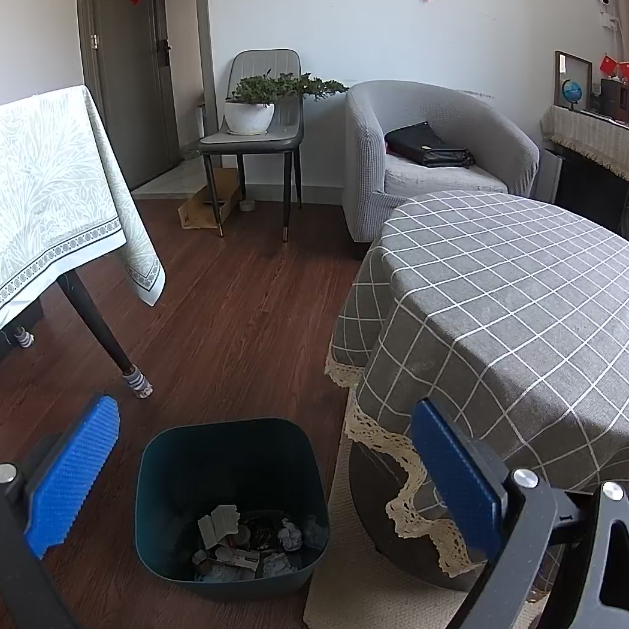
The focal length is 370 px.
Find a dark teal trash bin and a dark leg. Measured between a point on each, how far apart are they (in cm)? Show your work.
Dark teal trash bin: at (259, 463), depth ≈ 52.9 cm
Dark leg: at (209, 171), depth ≈ 151.6 cm
Difference in the image plane ≈ 81.8 cm
Depth difference = 151.6 − 52.9 = 98.7 cm
Distance = √(difference in the image plane² + depth difference²) = √(81.8² + 98.7²) = 128.2 cm
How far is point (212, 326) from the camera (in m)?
1.115
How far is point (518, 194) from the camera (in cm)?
105.3
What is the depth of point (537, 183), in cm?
141.3
